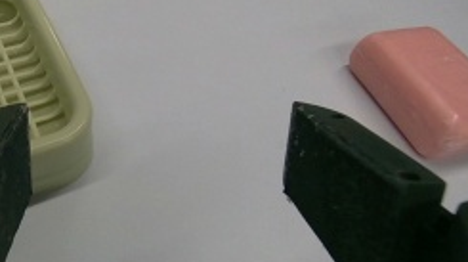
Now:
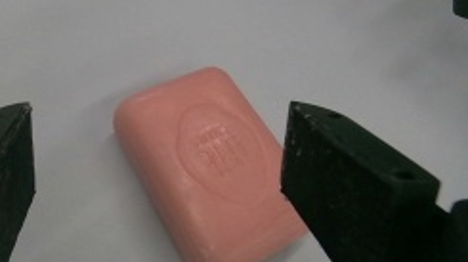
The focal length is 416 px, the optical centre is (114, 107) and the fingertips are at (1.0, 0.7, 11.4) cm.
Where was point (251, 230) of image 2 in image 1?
out of view
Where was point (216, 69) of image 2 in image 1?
[430, 28]
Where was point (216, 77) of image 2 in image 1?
[431, 32]
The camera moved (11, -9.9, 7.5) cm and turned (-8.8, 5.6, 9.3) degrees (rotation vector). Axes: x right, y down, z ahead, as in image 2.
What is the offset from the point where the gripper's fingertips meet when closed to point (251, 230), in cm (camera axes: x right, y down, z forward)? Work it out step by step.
Same point in image 1: out of view, so can't triangulate
Depth by eye ≈ 14.4 cm
Right of the camera = (x - centre x) * depth / focal length = (251 - 114) * 14.4 / 416 = 4.7 cm
Down from the camera = (y - centre y) * depth / focal length = (230 - 107) * 14.4 / 416 = 4.3 cm
Offset = (right, down, depth) - fingertips = (4.7, 4.3, 14.4) - (1.0, 0.7, 11.4) = (3.7, 3.6, 3.0) cm
Is that point where the fingertips would close? no
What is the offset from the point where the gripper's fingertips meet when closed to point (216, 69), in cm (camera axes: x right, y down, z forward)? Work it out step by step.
Same point in image 1: (430, 28)
Lens distortion: small
Corrected for the turn = (430, 28) rotated by (8.8, -5.6, -9.3) degrees = (363, -80)
Shift in y = -80 - 69 = -149 px
Pixels from centre = -80 - 107 = -187 px
Depth = (focal length * move down - pixels from centre * move ahead) / shift = (416 * (-9.9) - (-187) * 7.5) / (-149) = (-4118.4 - (-1402.5)) / (-149) = -2715.9 / (-149) = 18.2 cm
Right of the camera = (x - centre x) * depth / focal length = (216 - 114) * 18.2 / 416 = 4.5 cm
Down from the camera = (y - centre y) * depth / focal length = (69 - 107) * 18.2 / 416 = -1.7 cm
Offset = (right, down, depth) - fingertips = (4.5, -1.7, 18.2) - (1.0, 0.7, 11.4) = (3.5, -2.4, 6.8) cm
Is that point where the fingertips would close? no
